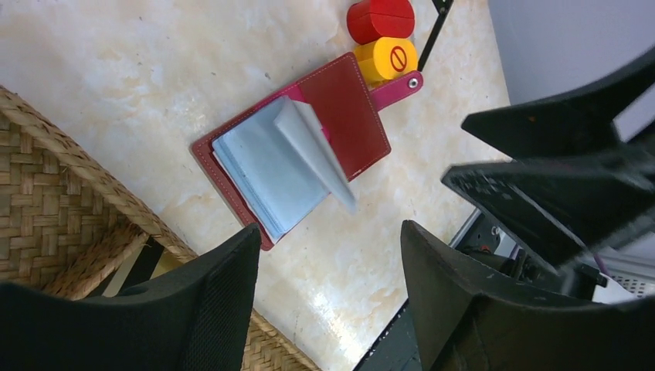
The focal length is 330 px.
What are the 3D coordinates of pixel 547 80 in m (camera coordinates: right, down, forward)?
(0.350, -0.171, 0.540)

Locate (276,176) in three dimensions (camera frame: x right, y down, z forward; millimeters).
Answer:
(-46, -7, 271)

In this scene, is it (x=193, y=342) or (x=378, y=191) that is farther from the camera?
(x=378, y=191)

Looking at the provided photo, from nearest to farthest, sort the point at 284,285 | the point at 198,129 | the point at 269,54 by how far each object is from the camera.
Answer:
the point at 198,129 < the point at 269,54 < the point at 284,285

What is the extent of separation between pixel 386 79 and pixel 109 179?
244 mm

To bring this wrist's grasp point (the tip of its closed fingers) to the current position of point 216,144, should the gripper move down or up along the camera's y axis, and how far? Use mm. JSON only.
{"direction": "up", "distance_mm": 49}

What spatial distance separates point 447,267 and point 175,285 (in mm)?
70

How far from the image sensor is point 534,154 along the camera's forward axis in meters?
0.24

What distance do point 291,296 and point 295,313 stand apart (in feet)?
0.06

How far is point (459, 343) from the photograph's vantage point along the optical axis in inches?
3.15

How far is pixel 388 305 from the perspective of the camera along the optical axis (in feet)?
1.28

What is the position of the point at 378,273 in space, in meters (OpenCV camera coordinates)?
(0.050, 0.098, 0.374)

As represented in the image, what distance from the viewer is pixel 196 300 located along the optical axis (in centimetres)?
7.3

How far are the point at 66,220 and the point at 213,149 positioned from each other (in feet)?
0.32

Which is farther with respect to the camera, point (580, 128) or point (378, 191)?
point (378, 191)

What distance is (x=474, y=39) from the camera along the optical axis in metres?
0.46

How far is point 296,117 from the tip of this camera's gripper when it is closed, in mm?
113

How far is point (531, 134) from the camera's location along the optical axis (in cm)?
23.2

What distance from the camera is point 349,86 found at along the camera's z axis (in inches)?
11.71

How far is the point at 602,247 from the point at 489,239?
0.36 metres

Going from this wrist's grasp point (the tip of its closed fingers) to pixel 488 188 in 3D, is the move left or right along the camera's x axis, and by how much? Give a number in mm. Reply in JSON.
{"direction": "right", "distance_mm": 86}

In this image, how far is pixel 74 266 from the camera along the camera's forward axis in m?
0.19

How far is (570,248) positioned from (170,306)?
0.636 feet

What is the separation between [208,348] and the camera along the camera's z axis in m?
0.08

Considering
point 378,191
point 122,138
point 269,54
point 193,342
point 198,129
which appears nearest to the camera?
point 193,342

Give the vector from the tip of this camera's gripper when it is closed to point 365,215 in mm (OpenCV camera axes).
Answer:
(35, 12, 206)

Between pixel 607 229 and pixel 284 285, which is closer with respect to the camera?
pixel 607 229
